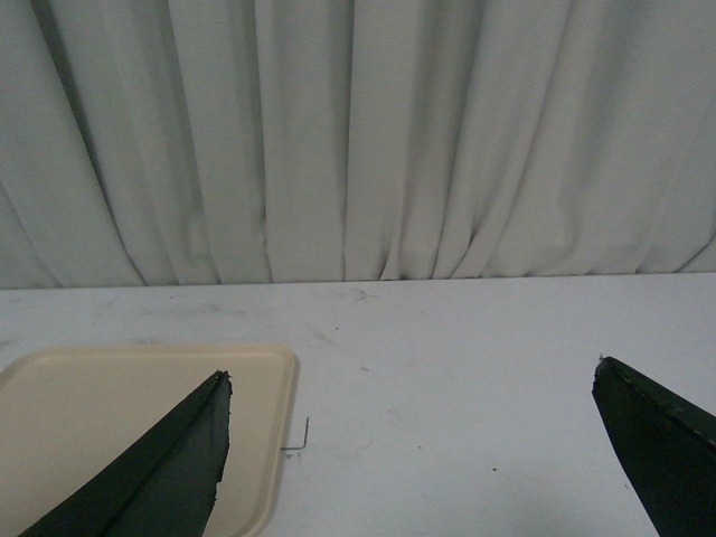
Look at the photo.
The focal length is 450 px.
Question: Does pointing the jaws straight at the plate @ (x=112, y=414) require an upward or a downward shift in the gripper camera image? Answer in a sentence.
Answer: The gripper should go down.

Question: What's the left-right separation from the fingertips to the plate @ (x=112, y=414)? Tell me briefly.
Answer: 24.3 cm left, more or less.

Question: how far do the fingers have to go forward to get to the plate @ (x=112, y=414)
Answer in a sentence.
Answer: That'd be 21.9 cm.

